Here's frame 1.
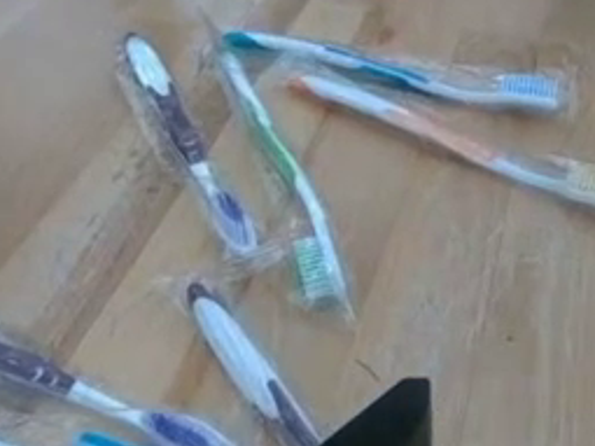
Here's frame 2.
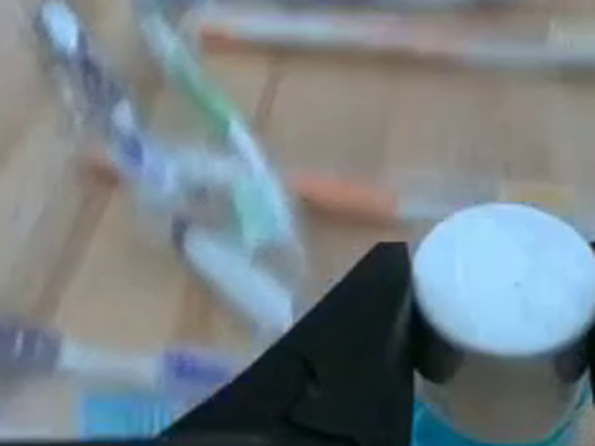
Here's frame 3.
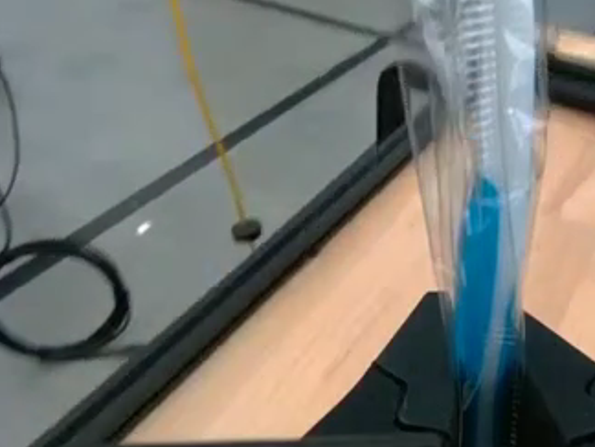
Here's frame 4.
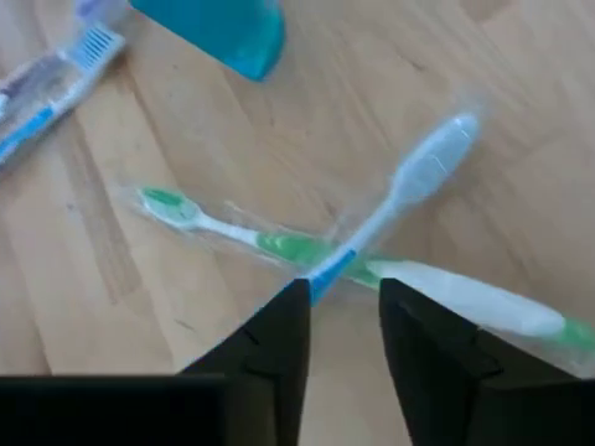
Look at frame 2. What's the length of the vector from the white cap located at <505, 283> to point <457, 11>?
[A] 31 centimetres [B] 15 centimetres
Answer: A
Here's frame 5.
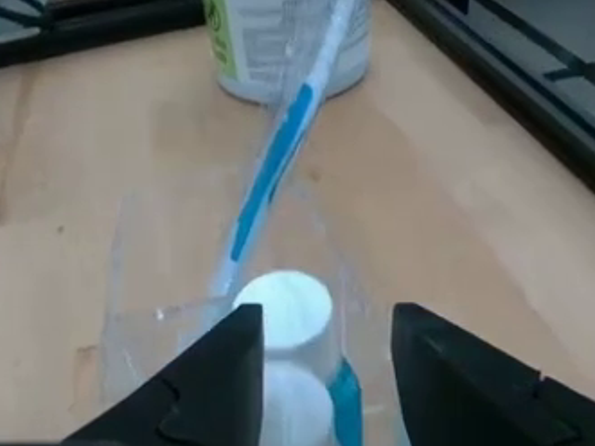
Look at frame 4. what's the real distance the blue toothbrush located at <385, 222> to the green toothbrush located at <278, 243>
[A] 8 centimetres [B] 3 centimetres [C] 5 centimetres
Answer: C
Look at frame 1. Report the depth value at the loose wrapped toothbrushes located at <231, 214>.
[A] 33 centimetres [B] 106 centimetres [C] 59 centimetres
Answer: A
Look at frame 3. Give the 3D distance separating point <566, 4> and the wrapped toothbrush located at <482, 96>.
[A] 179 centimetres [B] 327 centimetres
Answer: B
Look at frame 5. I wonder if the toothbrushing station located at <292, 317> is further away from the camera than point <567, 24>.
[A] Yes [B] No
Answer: B
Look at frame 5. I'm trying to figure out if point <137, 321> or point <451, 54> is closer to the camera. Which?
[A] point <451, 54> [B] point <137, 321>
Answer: B
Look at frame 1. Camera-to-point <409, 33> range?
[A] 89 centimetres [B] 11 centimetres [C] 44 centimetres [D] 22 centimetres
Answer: C
